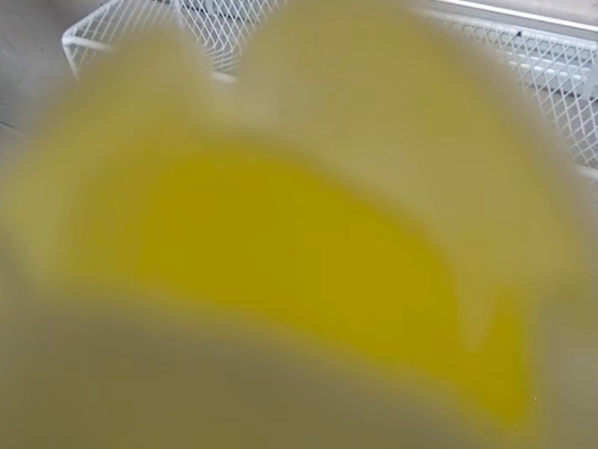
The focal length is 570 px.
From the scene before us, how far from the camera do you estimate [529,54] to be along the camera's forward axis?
319mm

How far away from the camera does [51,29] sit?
0.517 metres

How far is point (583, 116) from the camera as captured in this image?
324mm

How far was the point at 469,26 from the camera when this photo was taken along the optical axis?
0.331 m

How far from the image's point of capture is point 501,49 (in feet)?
1.064

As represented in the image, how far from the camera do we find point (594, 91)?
312 mm
